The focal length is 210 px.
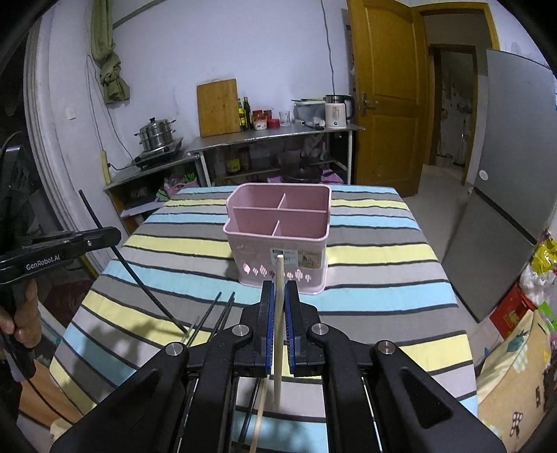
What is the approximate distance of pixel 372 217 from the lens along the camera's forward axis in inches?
17.96

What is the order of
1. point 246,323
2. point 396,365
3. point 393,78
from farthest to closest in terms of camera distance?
point 393,78, point 246,323, point 396,365

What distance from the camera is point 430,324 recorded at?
0.23m

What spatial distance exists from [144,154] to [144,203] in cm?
36.4

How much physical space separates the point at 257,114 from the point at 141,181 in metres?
1.00

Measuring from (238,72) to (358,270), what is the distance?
1666mm

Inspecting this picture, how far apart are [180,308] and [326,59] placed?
1.94m

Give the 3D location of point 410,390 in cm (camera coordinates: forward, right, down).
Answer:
(4.8, 4.6, 5.3)

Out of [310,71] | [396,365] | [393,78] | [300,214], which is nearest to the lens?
[396,365]

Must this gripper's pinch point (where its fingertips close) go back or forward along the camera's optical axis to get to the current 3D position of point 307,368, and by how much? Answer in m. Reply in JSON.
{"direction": "back", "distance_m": 0.062}

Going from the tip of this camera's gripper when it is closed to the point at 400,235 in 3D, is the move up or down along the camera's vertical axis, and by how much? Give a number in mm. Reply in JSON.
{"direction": "up", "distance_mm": 34}

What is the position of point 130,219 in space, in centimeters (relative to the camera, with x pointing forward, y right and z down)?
(136.9, -113.4, -11.3)

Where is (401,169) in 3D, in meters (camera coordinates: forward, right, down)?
(1.683, 1.153, -0.600)

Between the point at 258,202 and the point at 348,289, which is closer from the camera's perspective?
the point at 348,289

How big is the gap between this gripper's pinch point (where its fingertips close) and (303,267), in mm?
174

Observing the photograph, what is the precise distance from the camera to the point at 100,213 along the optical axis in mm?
1059

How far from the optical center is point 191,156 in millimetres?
1174

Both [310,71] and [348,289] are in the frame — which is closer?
[348,289]

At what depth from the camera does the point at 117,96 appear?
1041 mm

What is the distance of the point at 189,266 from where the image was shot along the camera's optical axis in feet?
1.31

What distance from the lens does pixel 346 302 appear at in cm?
30.1

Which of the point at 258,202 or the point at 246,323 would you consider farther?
the point at 258,202

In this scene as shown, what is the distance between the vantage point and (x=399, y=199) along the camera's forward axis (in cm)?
54.2

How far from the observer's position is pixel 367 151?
4.943 feet

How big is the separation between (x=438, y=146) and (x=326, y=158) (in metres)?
2.40

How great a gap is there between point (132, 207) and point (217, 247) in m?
1.30

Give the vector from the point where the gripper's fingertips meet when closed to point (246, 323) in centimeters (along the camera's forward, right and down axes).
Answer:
(-4.1, -1.5, 0.3)
